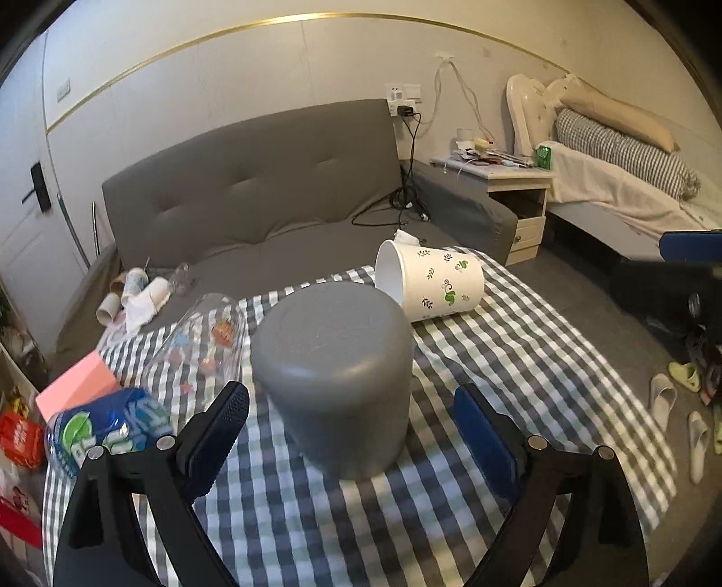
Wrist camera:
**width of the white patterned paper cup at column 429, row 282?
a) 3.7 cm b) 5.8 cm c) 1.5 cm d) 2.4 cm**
b) 5.8 cm

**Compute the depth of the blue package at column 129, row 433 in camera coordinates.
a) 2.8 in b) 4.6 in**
b) 4.6 in

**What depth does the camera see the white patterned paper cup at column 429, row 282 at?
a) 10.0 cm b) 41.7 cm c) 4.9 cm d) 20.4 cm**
d) 20.4 cm

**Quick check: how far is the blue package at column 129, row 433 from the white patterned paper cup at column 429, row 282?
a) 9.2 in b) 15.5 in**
a) 9.2 in

